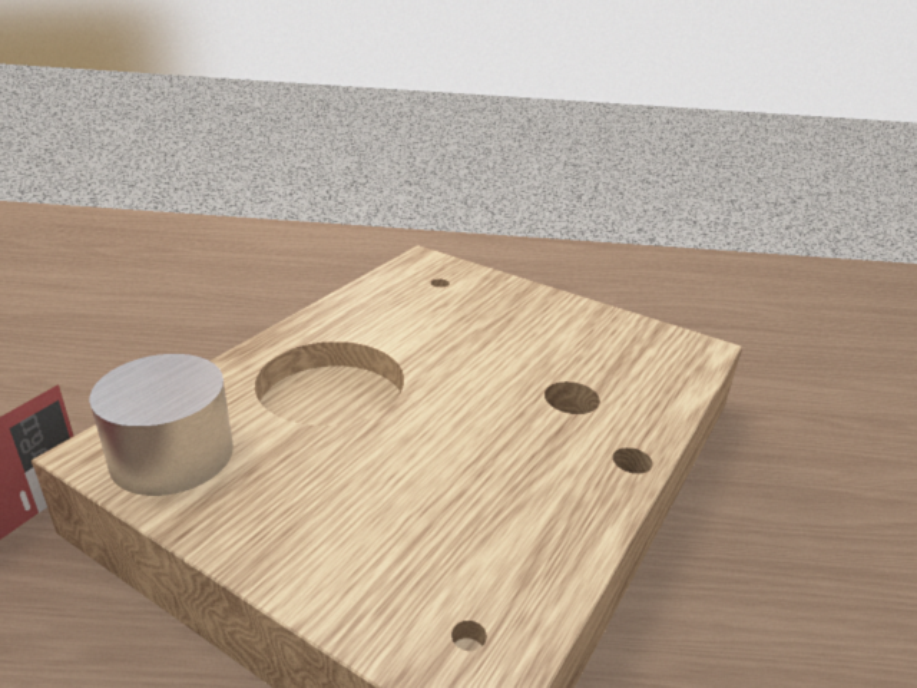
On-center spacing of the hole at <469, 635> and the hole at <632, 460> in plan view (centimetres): 8.7
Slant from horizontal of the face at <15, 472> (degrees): 90
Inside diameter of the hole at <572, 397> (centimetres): 2.1
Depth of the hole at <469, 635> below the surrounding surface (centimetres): 0.7
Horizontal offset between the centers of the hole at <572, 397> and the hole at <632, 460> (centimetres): 3.7
